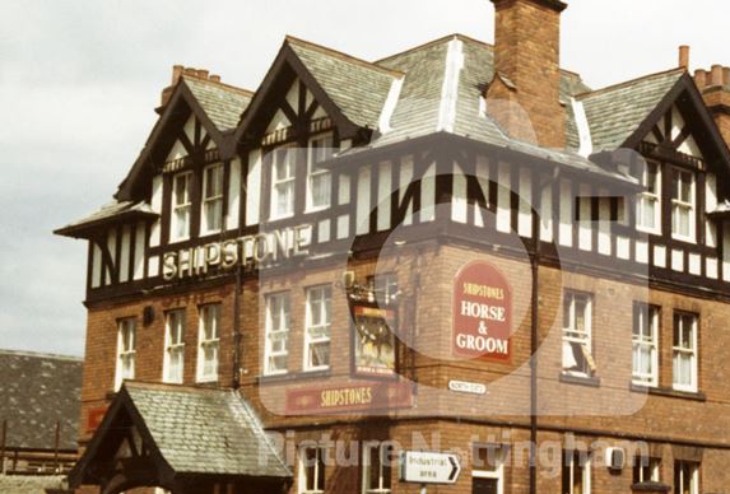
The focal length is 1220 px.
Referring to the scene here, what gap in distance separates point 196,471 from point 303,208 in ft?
21.6

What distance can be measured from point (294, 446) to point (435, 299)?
16.8ft

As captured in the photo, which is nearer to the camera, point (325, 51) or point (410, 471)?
point (410, 471)

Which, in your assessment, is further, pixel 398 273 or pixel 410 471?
pixel 398 273

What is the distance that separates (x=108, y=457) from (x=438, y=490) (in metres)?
7.57

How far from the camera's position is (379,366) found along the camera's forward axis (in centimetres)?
2431

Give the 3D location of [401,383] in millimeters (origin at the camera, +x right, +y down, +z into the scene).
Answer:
(738, 2737, 24291)

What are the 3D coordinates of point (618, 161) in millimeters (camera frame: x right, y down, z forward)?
(5838, -1988, 27827)

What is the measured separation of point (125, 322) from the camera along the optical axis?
107ft

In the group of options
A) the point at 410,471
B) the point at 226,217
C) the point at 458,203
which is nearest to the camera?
the point at 410,471

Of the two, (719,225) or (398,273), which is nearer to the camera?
(398,273)

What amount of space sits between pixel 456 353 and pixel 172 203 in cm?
1035

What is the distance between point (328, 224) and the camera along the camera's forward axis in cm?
2694

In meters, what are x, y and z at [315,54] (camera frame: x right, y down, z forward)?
(-1.13, -4.43, 28.29)

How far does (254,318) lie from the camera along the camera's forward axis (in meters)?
28.3

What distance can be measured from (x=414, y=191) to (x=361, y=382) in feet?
13.5

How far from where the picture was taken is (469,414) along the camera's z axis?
79.0 ft

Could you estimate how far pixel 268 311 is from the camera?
92.6 ft

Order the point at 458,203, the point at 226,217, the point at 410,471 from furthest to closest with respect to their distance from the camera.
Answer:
the point at 226,217, the point at 458,203, the point at 410,471

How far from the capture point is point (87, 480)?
26962mm

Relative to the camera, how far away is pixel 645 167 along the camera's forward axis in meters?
28.3

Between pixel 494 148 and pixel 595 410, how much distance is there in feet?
20.4

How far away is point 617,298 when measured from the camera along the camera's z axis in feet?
89.6
